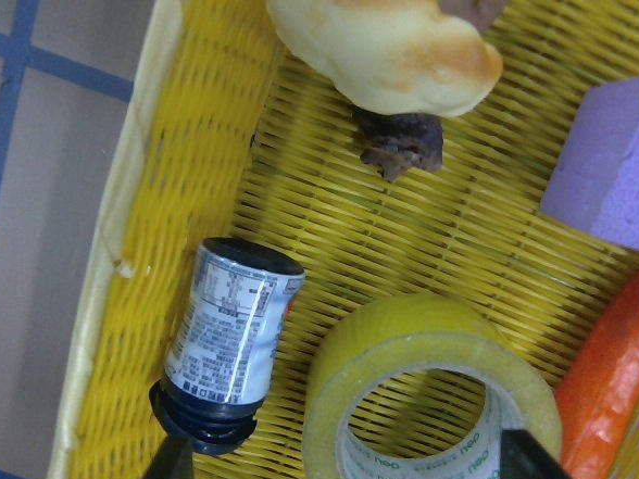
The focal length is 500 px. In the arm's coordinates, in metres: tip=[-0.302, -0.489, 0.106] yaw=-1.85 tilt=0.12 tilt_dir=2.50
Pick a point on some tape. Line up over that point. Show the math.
Tape: pixel (396, 336)
Where the gripper would land: (339, 373)
Gap right in the picture ≈ 0.023 m
Gap up in the picture ≈ 0.016 m
Picture right, in the arm's axes = (cos(yaw), sin(yaw)) = (cos(-1.85), sin(-1.85)) = (-0.276, -0.961)
Picture up, in the arm's axes = (-sin(yaw), cos(yaw)) = (0.961, -0.276)
Move = gap right * picture right + gap up * picture up = 0.023 * (-0.276, -0.961) + 0.016 * (0.961, -0.276) = (0.009, -0.027) m
Target = tip + move = (-0.302, -0.489) + (0.009, -0.027) = (-0.293, -0.516) m
Distance to move = sqrt(0.009^2 + (-0.027)^2) = 0.028 m
Lined up before the move (within 0.02 m)? 0.028 >= 0.02, so no
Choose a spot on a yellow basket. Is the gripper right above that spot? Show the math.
Yellow basket: pixel (459, 232)
Where the gripper would land: (339, 373)
Gap right in the picture ≈ 0.059 m
Gap up in the picture ≈ 0.052 m
Picture right, in the arm's axes = (cos(yaw), sin(yaw)) = (cos(-1.85), sin(-1.85)) = (-0.276, -0.961)
Picture up, in the arm's axes = (-sin(yaw), cos(yaw)) = (0.961, -0.276)
Move = gap right * picture right + gap up * picture up = 0.059 * (-0.276, -0.961) + 0.052 * (0.961, -0.276) = (0.034, -0.071) m
Target = tip + move = (-0.302, -0.489) + (0.034, -0.071) = (-0.268, -0.560) m
Distance to move = sqrt(0.034^2 + (-0.071)^2) = 0.079 m
Lined up (within 0.02 m)? 0.079 >= 0.02, so no
